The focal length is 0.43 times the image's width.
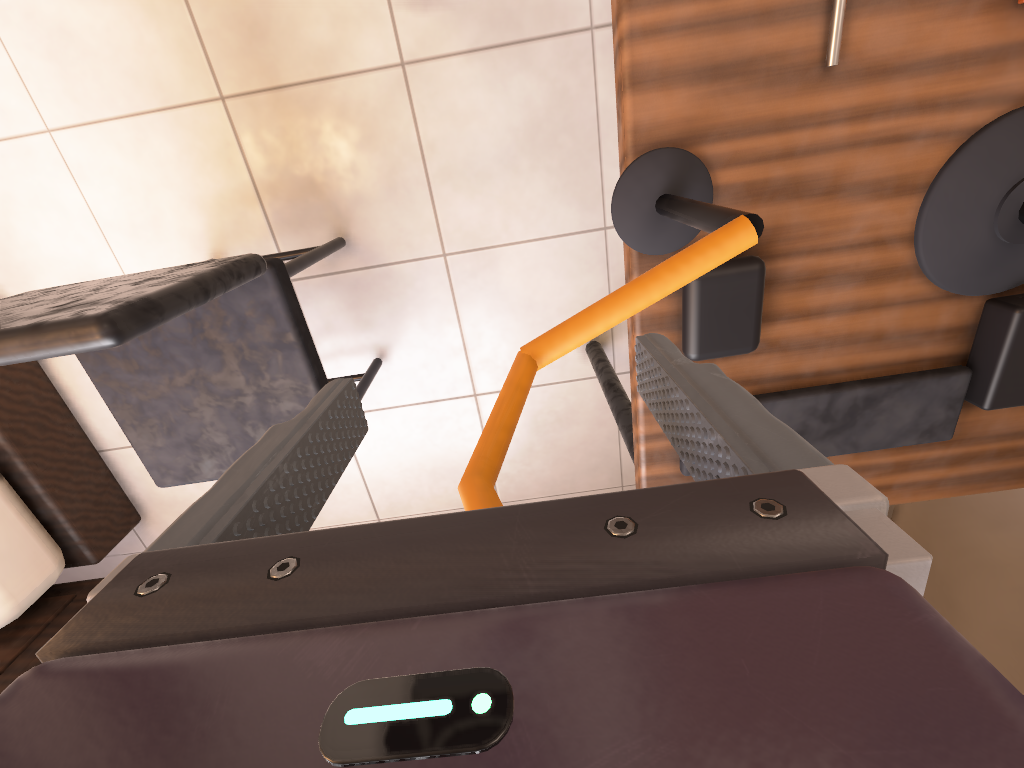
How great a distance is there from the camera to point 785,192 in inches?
21.79

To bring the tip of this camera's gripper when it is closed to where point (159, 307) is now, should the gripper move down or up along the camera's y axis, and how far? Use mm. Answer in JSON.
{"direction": "up", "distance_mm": 92}

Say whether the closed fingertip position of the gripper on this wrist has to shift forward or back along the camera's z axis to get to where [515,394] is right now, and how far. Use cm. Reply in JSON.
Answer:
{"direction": "forward", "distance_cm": 16.1}

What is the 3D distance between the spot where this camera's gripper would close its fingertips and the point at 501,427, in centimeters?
13.4

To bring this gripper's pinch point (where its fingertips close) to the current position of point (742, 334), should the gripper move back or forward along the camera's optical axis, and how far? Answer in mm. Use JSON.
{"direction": "forward", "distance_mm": 409}

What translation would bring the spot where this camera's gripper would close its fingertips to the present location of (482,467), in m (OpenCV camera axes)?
(-0.012, 0.051, 0.101)

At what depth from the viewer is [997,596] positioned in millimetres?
1373

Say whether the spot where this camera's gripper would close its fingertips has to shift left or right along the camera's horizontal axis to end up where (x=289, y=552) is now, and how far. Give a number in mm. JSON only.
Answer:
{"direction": "left", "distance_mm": 29}

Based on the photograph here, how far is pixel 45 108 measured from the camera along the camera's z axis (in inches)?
44.55

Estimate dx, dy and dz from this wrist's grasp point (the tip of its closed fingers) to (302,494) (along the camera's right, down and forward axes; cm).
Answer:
(-5.5, 3.2, -5.1)

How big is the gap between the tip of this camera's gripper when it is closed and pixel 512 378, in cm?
17.7

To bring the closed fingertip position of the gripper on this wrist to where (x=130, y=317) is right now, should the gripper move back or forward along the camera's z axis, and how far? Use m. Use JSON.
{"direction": "forward", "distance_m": 0.328}

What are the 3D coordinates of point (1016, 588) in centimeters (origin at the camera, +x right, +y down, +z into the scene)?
(142.1, 57.6, 131.1)

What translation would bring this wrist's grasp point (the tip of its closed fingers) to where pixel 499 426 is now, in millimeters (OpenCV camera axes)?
(-2, 29, 131)

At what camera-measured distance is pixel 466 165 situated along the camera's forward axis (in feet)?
3.949

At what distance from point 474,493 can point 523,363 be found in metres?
0.145

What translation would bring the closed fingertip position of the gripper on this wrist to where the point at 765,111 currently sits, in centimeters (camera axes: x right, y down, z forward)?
(28.7, -30.2, 33.0)

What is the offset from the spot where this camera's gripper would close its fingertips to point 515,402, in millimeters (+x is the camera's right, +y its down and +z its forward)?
(9, 13, 156)
